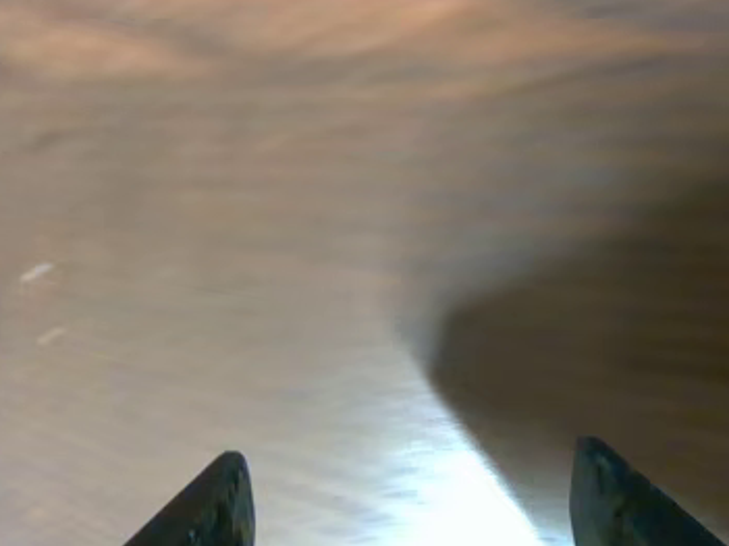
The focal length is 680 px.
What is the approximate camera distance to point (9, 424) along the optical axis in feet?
0.621

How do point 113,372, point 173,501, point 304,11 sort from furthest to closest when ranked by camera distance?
point 113,372 > point 304,11 > point 173,501

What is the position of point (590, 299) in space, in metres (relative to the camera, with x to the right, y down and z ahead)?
(0.038, 0.004, 0.111)

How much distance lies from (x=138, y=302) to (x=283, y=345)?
0.044 meters

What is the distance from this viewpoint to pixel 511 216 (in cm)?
11.8

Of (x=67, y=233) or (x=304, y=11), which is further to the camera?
(x=67, y=233)

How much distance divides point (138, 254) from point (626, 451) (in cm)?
11.7

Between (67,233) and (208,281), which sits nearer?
(208,281)

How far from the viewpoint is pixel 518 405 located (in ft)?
0.383

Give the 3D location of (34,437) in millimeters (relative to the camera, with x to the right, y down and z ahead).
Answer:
(-88, 44, 184)

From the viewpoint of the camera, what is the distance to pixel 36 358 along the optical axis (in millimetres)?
184

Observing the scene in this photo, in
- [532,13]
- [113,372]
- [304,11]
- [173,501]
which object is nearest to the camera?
[173,501]

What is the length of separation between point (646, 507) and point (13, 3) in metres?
0.203

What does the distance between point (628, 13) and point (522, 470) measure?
0.259 feet

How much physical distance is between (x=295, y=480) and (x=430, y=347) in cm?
4.2

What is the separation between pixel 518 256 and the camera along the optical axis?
0.383ft

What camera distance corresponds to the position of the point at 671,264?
0.104 meters

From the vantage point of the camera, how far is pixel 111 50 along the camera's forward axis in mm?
170

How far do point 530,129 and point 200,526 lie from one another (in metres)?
0.082

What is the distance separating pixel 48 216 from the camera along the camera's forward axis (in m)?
0.181

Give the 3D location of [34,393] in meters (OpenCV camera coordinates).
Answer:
(-0.088, 0.032, 0.184)

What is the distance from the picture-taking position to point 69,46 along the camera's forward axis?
0.585 feet

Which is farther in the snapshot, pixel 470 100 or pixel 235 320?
pixel 235 320
